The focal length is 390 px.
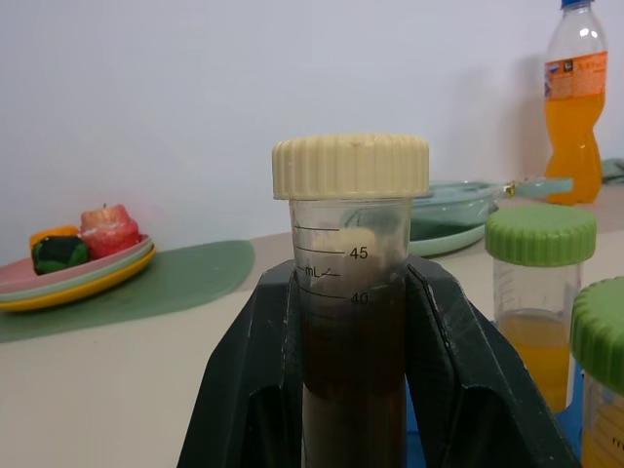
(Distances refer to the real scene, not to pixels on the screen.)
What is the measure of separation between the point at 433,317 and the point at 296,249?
0.032m

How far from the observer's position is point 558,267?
0.402 ft

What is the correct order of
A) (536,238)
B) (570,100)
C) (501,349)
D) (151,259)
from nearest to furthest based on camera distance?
(501,349) → (536,238) → (570,100) → (151,259)

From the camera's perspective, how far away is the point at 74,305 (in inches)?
17.87

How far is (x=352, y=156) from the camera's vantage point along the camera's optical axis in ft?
0.228

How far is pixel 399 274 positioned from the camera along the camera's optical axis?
0.263ft

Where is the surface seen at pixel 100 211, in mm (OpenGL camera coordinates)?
(-288, 34, -525)

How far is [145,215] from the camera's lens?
0.575 m

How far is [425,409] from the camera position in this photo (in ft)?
0.228

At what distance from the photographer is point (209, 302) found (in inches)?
15.71

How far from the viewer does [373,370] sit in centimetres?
8.1

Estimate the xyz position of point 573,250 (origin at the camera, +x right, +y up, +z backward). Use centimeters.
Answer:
(8.1, -0.4, -11.9)

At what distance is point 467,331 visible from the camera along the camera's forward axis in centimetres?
6.4

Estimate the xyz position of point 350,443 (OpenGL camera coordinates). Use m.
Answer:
(0.008, -0.045, -0.084)

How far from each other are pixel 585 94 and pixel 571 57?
0.045m

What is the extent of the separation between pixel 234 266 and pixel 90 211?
256 mm

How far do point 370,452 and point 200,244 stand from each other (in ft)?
1.774

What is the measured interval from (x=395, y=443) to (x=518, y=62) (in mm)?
572

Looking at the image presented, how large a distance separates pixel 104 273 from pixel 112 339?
0.400ft

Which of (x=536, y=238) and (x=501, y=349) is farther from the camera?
(x=536, y=238)

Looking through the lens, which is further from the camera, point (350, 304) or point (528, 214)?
point (528, 214)

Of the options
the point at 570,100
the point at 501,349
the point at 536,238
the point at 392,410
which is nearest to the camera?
the point at 501,349

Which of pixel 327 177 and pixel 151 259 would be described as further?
pixel 151 259
